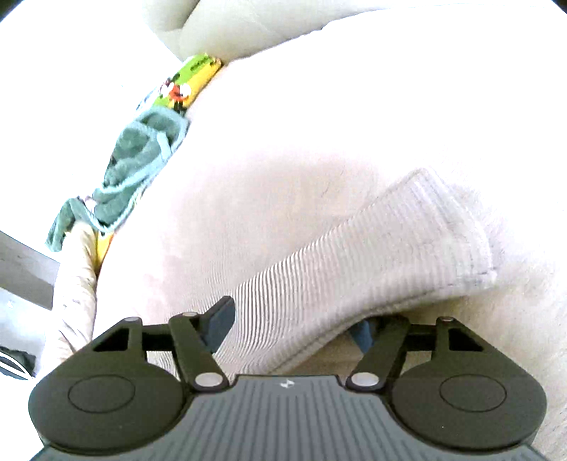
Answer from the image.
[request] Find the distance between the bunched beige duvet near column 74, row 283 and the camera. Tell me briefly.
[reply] 72.2 cm, roughly.
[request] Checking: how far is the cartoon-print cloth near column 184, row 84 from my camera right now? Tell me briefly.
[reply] Maybe 79.5 cm.
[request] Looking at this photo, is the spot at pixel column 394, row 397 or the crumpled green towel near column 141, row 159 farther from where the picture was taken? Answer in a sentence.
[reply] It's the crumpled green towel near column 141, row 159.
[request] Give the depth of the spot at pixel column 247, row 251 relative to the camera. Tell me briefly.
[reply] Maybe 27.6 cm.
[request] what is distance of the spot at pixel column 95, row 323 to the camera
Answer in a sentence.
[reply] That's 65.6 cm.
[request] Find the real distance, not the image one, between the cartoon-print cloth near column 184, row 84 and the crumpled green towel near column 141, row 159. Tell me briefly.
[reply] Looks like 33.9 cm.
